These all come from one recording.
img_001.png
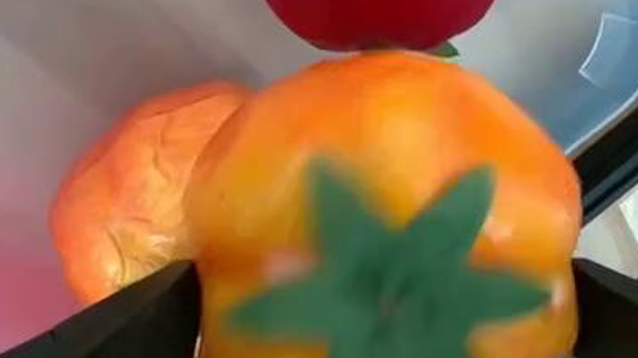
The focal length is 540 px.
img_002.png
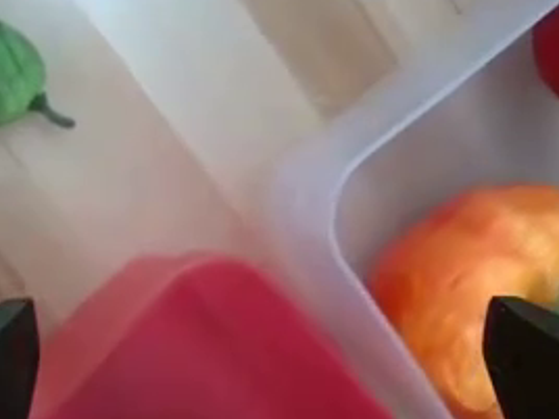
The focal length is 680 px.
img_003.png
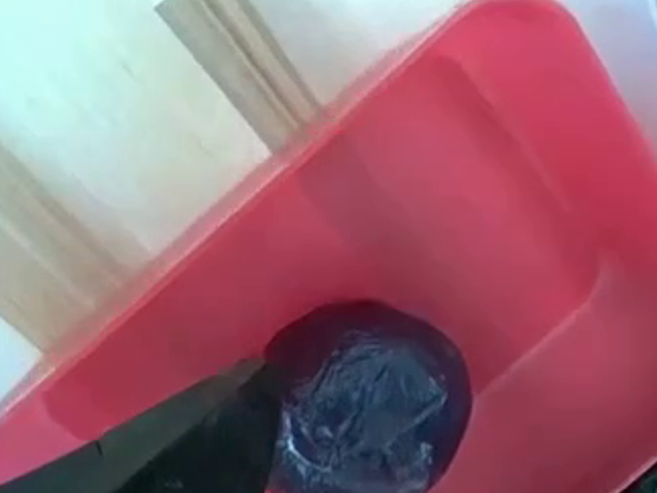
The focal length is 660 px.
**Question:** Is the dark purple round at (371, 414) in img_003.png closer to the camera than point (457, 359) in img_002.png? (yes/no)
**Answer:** yes

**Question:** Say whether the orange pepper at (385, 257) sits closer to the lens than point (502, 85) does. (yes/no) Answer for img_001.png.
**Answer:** yes

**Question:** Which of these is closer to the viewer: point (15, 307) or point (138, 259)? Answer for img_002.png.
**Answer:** point (15, 307)

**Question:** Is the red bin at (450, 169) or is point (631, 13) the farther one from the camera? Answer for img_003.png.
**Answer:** the red bin at (450, 169)

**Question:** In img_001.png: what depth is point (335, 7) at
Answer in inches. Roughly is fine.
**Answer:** 5 in

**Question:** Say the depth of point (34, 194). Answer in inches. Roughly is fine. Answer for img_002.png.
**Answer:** 8 in

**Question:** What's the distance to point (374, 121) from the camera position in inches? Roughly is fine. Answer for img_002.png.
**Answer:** 8 in

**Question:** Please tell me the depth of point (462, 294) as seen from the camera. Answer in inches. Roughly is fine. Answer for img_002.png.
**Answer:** 8 in

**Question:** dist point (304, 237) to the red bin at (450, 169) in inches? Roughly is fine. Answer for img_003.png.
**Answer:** 2 in

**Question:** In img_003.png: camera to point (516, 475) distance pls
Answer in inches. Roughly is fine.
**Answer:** 8 in

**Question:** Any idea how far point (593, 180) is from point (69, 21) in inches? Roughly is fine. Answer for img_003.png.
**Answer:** 6 in

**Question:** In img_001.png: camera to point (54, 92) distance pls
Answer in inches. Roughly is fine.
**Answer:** 6 in

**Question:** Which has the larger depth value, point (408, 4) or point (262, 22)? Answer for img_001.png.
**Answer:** point (262, 22)

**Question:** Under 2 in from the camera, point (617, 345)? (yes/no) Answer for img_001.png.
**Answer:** no

